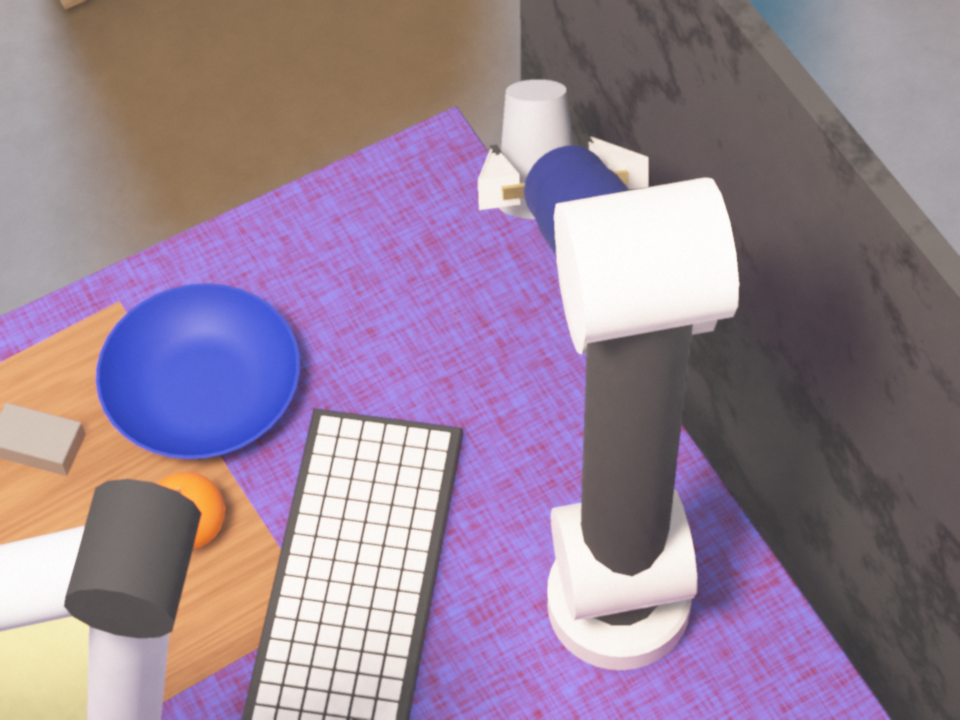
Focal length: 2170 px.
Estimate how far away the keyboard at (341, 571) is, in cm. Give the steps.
Real size ≈ 13.0 cm
Opposite edges: (278, 559), (433, 589)
Size in the image = √((433 − 278)² + (589 − 559)²) = 158 px
Depth = focal length × real size ÷ size in the image = 2170 × 13.0 ÷ 158 = 178.5 cm
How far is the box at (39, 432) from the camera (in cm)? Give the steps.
Real size ≈ 4.7 cm
Opposite edges: (31, 466), (45, 413)
Size in the image = √((45 − 31)² + (466 − 413)²) = 55 px
Depth = focal length × real size ÷ size in the image = 2170 × 4.7 ÷ 55 = 185.4 cm
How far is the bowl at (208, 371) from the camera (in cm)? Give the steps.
Real size ≈ 17.4 cm
Opposite edges: (96, 371), (299, 371)
Size in the image = 299 − 96 = 203 px
Depth = focal length × real size ÷ size in the image = 2170 × 17.4 ÷ 203 = 186.0 cm
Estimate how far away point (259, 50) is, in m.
3.15
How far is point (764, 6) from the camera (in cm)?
317.2
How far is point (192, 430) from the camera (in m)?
1.86
